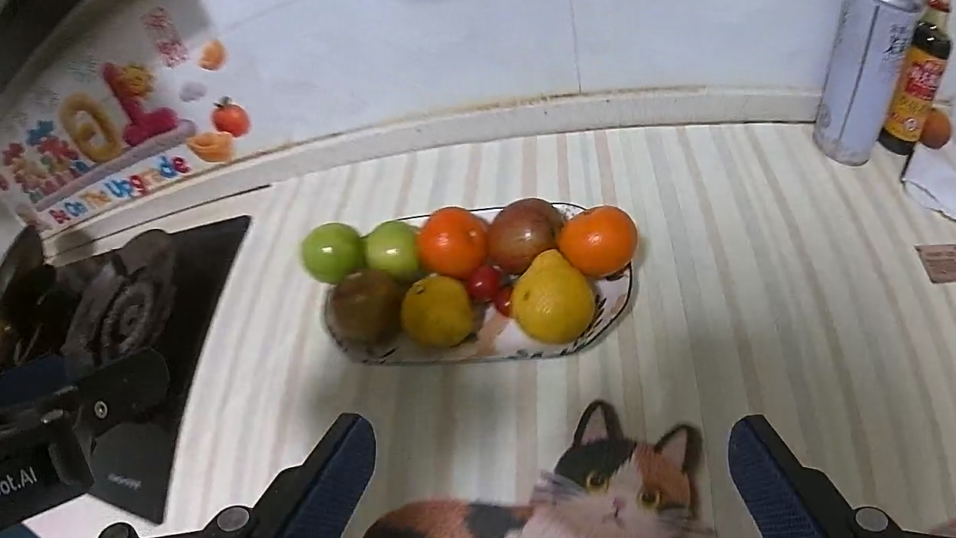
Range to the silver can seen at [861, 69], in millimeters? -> around 373 millimeters
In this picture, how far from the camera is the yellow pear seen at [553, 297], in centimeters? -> around 34.0 centimeters
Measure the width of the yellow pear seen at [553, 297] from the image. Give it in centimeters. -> around 6.2 centimeters
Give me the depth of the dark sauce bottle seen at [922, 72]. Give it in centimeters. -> around 37.4 centimeters
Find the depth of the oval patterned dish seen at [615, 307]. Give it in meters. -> around 0.372 meters
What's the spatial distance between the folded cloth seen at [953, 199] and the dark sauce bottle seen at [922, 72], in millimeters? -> around 152 millimeters
